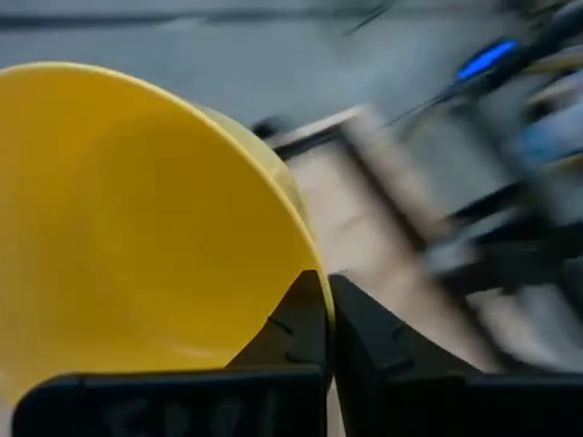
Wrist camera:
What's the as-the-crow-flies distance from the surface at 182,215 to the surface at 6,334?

Approximately 6.8 centimetres.

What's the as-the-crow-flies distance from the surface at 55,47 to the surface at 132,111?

Approximately 175.5 centimetres.

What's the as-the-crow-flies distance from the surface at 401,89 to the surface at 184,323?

Approximately 314.8 centimetres.

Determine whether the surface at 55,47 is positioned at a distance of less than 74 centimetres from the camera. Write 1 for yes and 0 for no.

0

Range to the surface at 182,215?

Approximately 13.6 centimetres.

